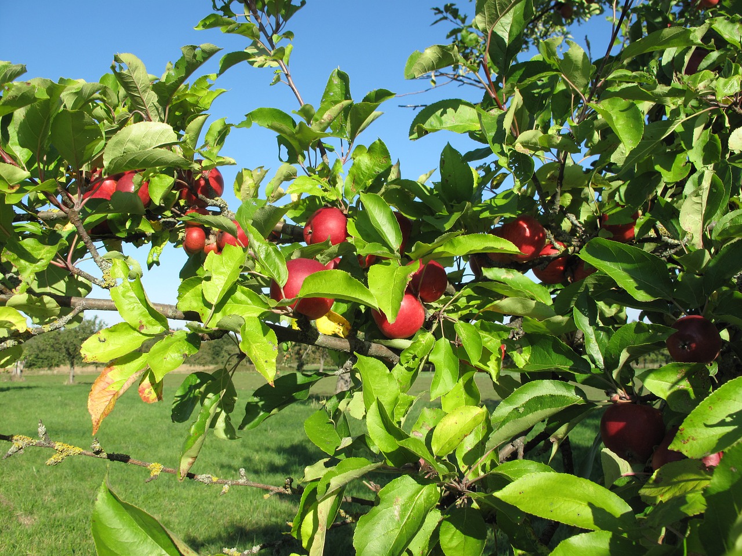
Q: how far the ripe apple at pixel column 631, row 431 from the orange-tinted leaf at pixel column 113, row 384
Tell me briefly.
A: Roughly 484 mm.
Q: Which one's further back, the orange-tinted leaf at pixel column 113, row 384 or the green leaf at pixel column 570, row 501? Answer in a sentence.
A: The orange-tinted leaf is further away.
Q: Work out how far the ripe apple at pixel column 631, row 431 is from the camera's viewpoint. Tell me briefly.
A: About 642 mm from the camera.
